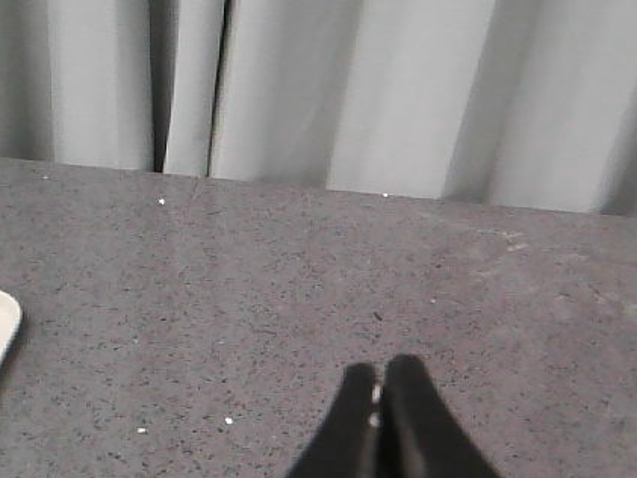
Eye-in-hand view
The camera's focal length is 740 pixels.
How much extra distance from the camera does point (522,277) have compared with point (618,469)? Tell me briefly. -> Point (522,277) is farther by 0.167 m.
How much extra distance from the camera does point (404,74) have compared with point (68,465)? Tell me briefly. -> Point (404,74) is farther by 0.243 m.
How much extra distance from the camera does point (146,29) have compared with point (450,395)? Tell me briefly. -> Point (146,29) is farther by 0.132 m.
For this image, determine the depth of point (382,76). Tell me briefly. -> I'd say 0.709 m.
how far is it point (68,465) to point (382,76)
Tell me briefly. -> Looks like 0.435 m.
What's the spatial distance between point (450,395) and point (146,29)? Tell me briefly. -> About 0.404 m apart.
